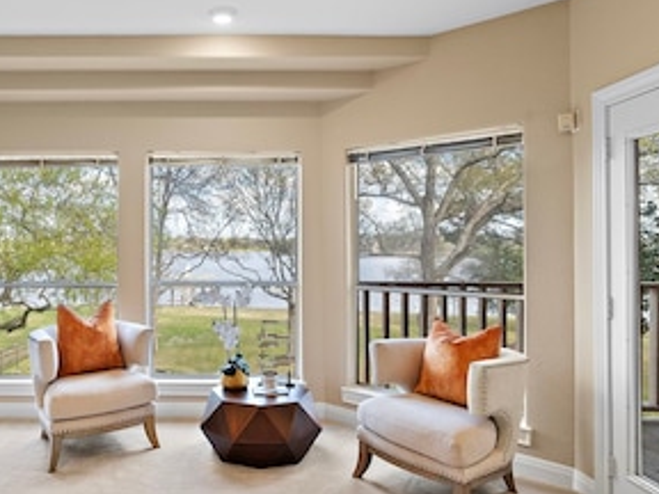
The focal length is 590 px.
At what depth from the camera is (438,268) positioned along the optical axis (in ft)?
13.8

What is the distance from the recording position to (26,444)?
359cm

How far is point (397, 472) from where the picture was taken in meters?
3.50

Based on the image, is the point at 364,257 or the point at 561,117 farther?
the point at 364,257

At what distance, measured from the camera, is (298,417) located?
3451 mm

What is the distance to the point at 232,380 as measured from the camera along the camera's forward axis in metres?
3.62

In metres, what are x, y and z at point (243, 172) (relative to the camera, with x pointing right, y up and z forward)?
(-0.69, 0.57, 4.52)

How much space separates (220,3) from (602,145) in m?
2.10

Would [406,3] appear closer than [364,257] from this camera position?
Yes

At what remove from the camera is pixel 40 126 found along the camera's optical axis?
13.7 ft

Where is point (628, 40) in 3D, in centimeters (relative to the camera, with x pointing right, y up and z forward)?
(134, 96, 302)

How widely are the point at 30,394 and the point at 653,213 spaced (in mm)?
4047

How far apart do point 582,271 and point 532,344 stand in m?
0.51

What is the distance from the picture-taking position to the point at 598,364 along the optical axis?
3209 millimetres

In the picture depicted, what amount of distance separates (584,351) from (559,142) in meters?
1.12

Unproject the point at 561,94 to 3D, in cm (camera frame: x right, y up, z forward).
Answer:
(122, 83, 349)

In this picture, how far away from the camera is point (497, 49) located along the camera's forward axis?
3693mm

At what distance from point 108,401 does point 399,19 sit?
9.36ft

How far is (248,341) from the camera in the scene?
14.9 feet

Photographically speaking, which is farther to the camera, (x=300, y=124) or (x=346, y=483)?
(x=300, y=124)

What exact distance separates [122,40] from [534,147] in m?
2.55
